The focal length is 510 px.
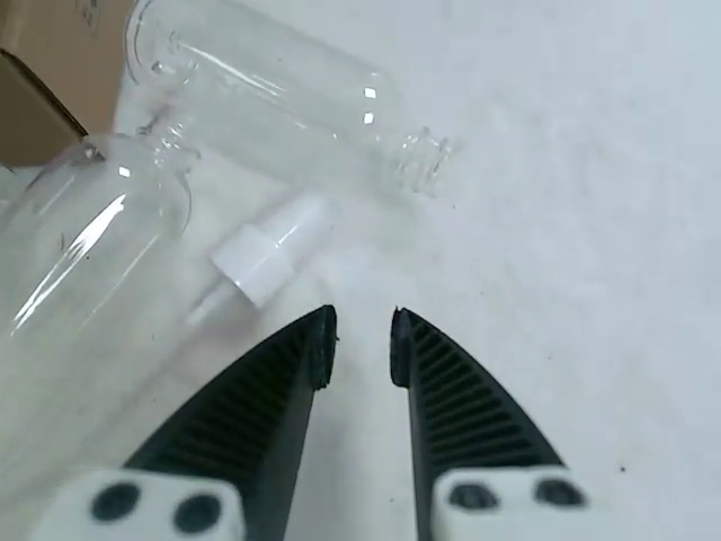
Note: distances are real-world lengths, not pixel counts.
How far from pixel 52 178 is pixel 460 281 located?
0.152 meters

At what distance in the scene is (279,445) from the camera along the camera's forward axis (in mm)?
94

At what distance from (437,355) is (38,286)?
0.471 ft

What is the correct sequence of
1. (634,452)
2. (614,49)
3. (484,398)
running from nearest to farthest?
(484,398) → (634,452) → (614,49)

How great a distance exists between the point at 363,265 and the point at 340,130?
5.7 centimetres

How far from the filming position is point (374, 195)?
7.27 inches

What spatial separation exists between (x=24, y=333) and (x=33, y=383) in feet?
0.060

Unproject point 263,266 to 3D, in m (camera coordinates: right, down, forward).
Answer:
(-0.034, -0.001, 0.158)

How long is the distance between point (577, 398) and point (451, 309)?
47 mm

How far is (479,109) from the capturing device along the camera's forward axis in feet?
0.647

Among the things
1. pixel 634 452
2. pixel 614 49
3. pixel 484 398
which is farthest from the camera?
pixel 614 49

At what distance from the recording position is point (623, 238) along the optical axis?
0.573 ft

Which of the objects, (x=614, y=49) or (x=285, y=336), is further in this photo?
(x=614, y=49)

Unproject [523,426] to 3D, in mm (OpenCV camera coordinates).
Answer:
(27, 28, 92)

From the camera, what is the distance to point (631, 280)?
169mm

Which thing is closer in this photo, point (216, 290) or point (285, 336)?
point (285, 336)

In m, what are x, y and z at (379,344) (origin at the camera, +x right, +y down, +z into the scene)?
(0.002, 0.024, 0.164)

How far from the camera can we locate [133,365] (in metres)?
0.165

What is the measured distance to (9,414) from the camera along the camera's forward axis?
0.161 metres

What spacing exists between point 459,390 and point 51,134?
159mm

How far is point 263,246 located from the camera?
160 mm

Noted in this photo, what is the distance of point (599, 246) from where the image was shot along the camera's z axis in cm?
17.4

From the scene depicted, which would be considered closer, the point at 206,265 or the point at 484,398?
the point at 484,398
